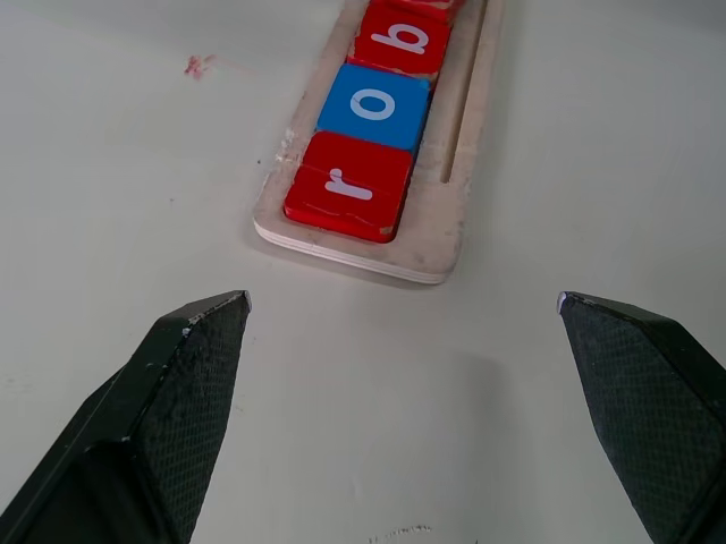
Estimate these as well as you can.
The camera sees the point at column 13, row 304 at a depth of 11.5 cm.
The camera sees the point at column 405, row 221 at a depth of 12.7 cm.
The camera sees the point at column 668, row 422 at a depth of 6.6 cm.
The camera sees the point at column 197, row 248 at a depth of 12.7 cm.
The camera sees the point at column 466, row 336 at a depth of 12.2 cm.
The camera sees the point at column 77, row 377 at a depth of 10.9 cm.
